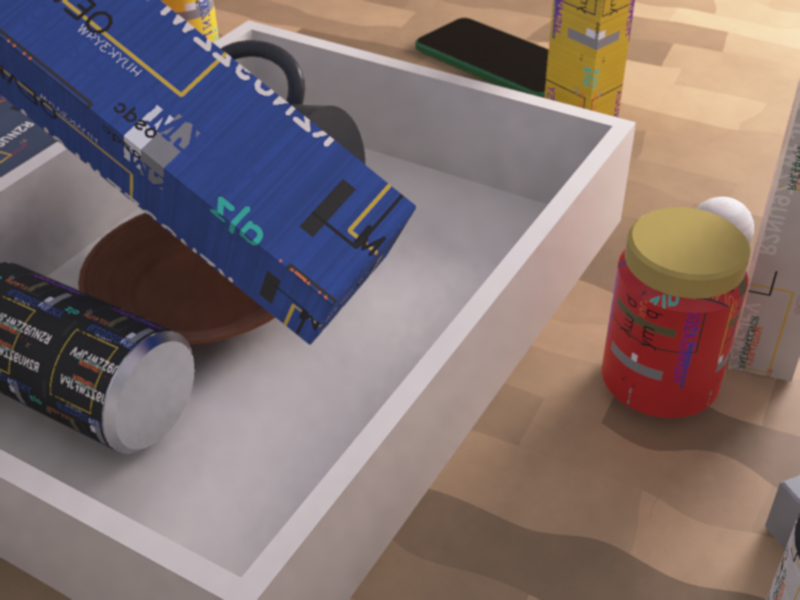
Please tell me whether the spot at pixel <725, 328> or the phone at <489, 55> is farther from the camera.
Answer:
The phone at <489, 55>
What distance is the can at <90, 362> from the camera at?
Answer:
0.493 m
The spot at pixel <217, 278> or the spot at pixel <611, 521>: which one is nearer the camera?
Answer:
The spot at pixel <611, 521>
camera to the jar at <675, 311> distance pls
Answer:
0.494 m
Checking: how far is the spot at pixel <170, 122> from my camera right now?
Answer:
0.475 m
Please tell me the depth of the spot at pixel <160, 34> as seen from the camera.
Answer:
0.489 m
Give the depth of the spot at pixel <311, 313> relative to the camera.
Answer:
0.488 m
